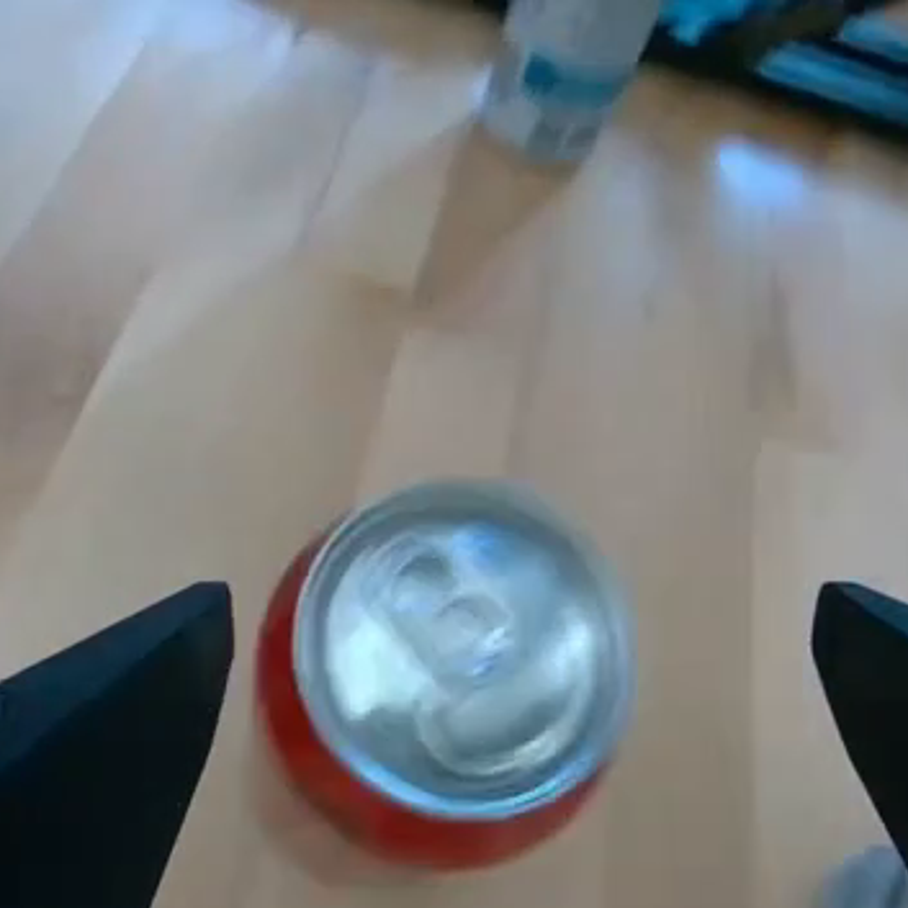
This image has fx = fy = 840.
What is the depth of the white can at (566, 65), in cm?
34.8
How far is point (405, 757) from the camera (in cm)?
13.1
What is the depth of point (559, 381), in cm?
31.5
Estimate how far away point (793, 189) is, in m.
0.402
